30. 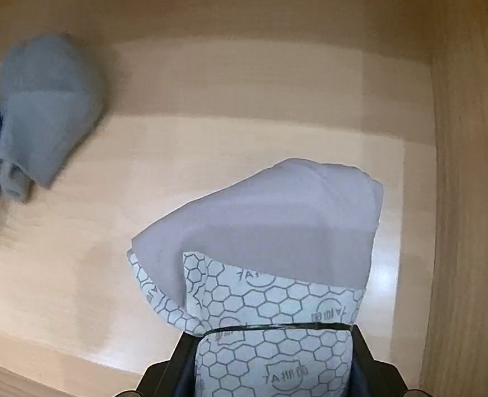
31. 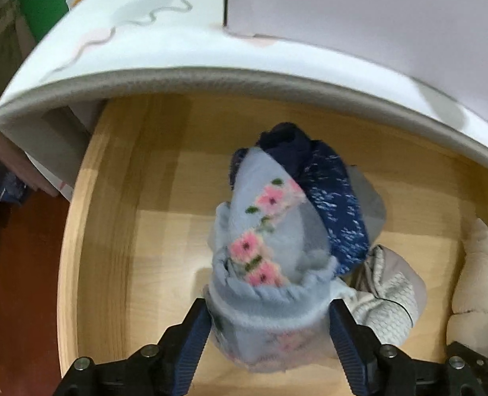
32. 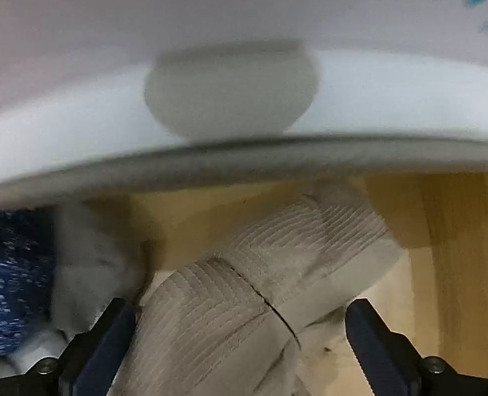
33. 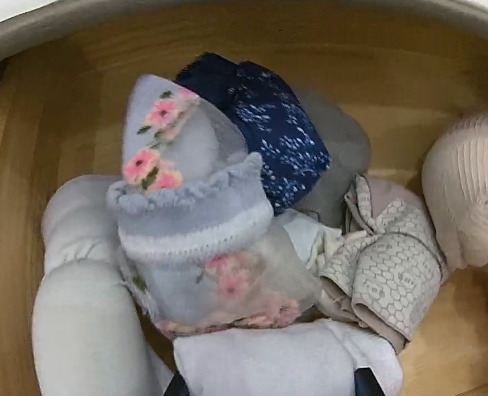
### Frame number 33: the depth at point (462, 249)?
139 mm.

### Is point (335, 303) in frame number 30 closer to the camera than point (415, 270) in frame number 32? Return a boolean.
True

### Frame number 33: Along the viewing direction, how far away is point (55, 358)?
97 mm.

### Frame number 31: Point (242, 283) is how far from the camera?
90 mm.

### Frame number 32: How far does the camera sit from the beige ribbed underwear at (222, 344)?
77 mm.

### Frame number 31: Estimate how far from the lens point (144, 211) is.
192 mm.

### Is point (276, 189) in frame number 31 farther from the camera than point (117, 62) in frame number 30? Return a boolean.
False

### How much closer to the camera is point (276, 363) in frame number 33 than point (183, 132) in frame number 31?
122 mm.

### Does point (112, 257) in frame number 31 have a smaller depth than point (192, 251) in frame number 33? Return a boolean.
False

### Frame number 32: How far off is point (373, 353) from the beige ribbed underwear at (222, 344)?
44 mm.

